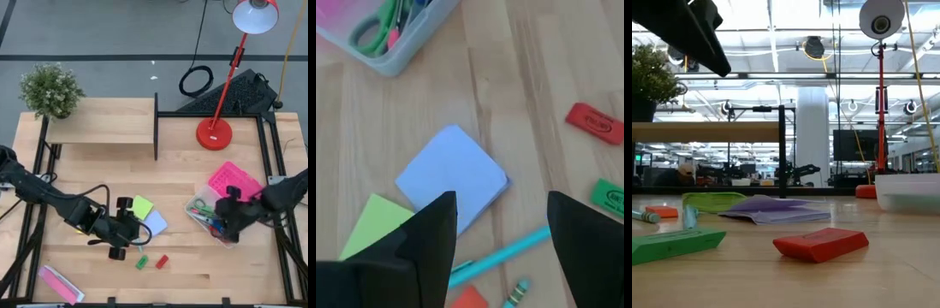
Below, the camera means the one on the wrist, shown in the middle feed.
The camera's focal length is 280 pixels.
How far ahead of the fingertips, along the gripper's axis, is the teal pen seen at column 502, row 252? Something like 8 cm.
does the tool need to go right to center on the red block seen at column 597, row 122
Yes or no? Yes
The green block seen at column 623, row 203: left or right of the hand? I'd say right.
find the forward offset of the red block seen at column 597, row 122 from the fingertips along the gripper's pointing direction About 13 cm.
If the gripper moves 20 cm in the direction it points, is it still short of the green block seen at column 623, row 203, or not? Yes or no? No
